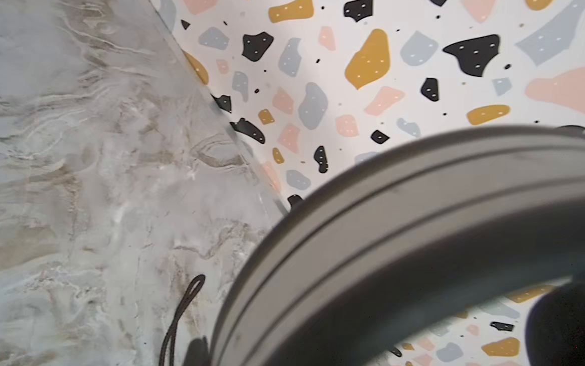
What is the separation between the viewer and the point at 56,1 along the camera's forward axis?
27.0cm

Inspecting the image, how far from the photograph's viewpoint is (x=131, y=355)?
0.892 feet

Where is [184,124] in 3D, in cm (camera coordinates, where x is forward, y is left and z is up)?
(37.6, 12.7, 6.4)

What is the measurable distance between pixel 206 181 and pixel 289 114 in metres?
0.14

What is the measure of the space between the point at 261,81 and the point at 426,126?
19.7 cm

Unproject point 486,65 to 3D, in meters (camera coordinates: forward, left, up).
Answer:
(0.365, -0.180, 0.106)

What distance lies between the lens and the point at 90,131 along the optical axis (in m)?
0.28

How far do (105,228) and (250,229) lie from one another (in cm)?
19.9

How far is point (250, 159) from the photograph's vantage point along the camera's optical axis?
484mm

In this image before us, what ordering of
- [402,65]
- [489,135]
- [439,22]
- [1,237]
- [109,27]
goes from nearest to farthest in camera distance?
[489,135] < [1,237] < [109,27] < [439,22] < [402,65]

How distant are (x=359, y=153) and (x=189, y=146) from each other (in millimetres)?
220

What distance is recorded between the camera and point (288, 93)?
1.409 feet

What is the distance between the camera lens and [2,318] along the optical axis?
198 millimetres

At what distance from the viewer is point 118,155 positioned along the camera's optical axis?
0.29 m

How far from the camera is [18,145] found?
0.22 m

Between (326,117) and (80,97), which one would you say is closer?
(80,97)

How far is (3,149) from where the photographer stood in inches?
8.43

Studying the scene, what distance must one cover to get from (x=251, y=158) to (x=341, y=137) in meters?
0.13

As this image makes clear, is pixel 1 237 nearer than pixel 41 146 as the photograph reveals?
Yes

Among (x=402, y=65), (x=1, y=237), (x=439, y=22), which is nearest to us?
(x=1, y=237)

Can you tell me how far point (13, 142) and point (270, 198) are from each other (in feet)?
1.08

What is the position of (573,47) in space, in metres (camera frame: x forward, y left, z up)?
(0.342, -0.235, 0.110)
